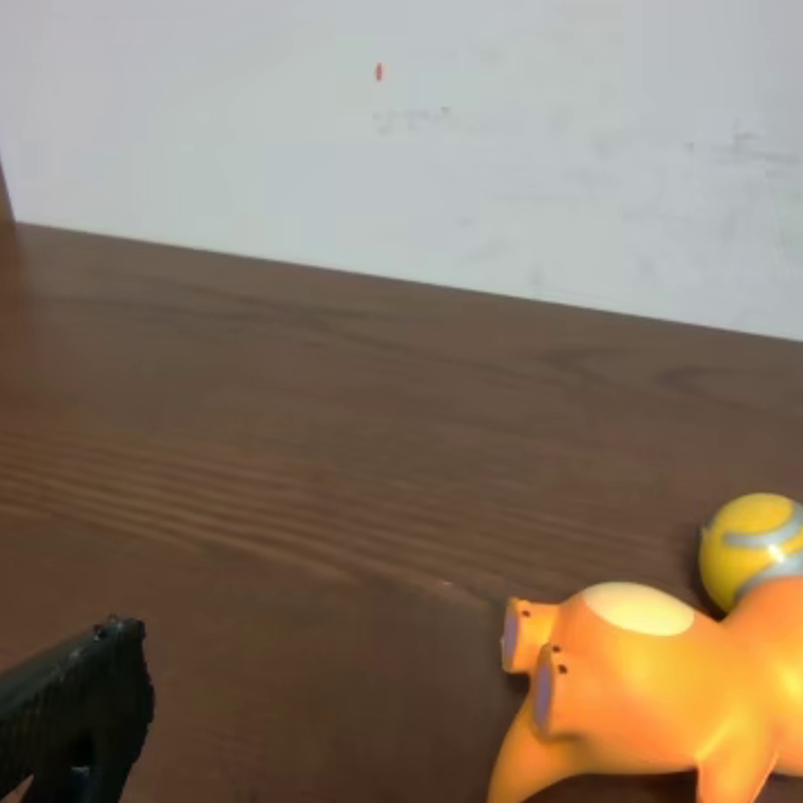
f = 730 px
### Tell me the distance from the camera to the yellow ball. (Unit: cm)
30.1

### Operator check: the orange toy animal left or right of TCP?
right

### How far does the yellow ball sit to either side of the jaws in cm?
11.7 to the right

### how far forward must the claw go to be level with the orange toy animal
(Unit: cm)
8.8

